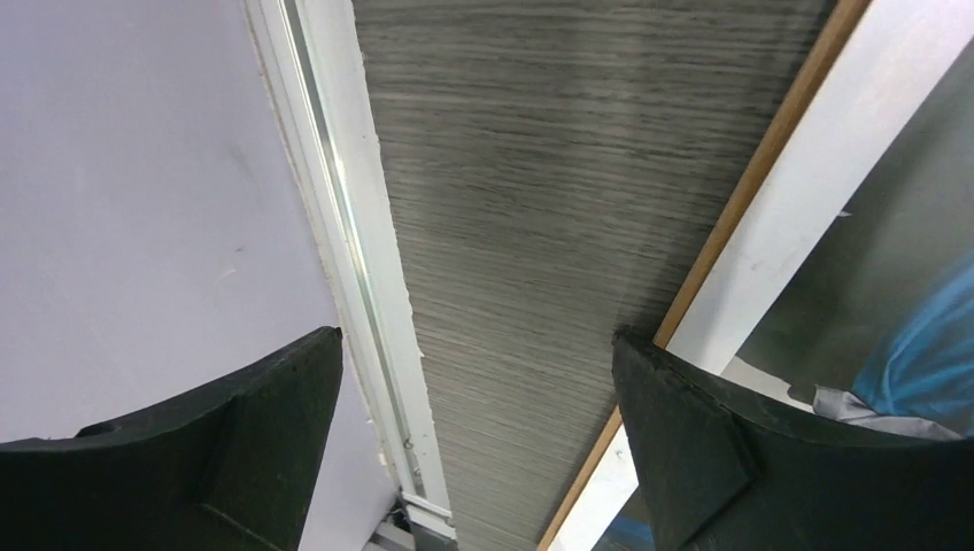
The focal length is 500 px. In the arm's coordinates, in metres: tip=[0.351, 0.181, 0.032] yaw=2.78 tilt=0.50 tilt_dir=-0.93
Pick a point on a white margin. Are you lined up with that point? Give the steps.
White margin: at (911, 35)
Going straight down, the gripper lands at: (503, 303)
Error right in the image ≈ 0.075 m
Error up in the image ≈ 0.086 m
Image right, in the arm's axes = (cos(yaw), sin(yaw)) = (cos(2.78), sin(2.78)) = (-0.935, 0.354)
Image up, in the arm's axes = (-sin(yaw), cos(yaw)) = (-0.354, -0.935)
Move = error right × image right + error up × image up = 0.075 × (-0.935, 0.354) + 0.086 × (-0.354, -0.935) = (-0.101, -0.054) m
New position = tip + move = (0.351, 0.181) + (-0.101, -0.054) = (0.250, 0.127) m
Distance to move = √((-0.101)² + (-0.054)²) = 0.115 m
Lined up (within 0.02 m)? 0.115 ≥ 0.02, so no
